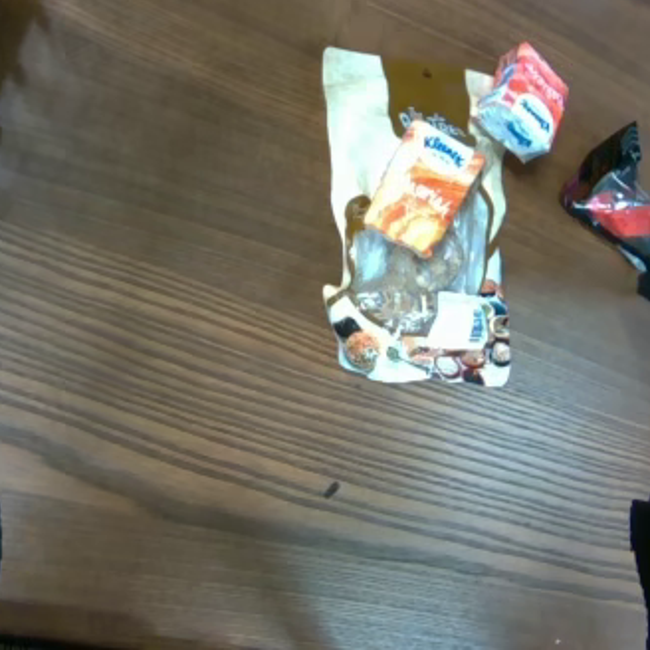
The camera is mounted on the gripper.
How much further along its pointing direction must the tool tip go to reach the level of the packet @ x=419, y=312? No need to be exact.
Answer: Around 12 inches.
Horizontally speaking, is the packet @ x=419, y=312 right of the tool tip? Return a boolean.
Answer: True
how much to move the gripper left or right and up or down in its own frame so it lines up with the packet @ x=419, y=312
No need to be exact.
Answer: Right by 3 inches and down by 5 inches.
